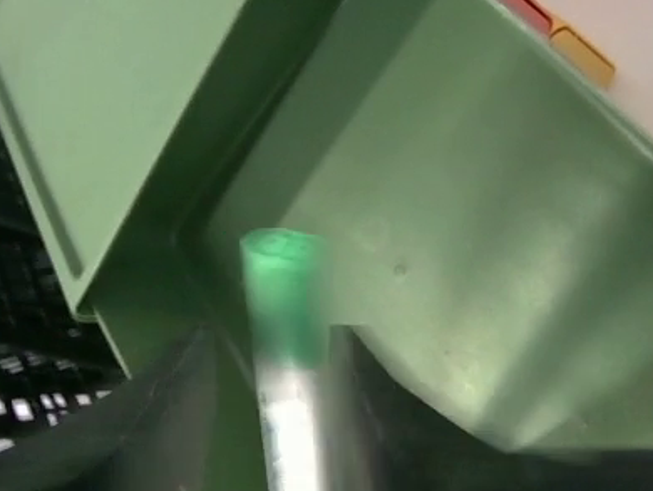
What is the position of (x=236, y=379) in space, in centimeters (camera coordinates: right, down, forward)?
(-3.7, 5.5, 26.7)

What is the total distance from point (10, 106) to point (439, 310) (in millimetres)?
230

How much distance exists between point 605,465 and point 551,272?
181 millimetres

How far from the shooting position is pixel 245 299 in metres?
0.284

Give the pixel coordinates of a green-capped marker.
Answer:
(293, 406)

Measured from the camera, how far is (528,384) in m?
0.212

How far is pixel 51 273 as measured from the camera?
1.411ft

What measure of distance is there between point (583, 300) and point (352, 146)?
0.103 m

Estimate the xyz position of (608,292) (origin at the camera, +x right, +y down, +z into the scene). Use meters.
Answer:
(0.083, 0.014, 0.197)

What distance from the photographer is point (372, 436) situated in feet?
0.303

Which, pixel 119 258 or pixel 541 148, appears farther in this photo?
pixel 119 258

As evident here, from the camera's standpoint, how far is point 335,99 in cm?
26.2

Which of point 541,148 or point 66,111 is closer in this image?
point 541,148

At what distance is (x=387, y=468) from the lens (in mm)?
79

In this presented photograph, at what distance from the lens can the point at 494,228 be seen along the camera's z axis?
0.218 m

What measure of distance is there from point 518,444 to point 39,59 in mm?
260

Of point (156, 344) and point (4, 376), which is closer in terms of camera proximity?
point (156, 344)

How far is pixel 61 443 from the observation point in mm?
81

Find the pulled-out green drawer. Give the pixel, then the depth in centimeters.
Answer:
(496, 245), 21.7 centimeters
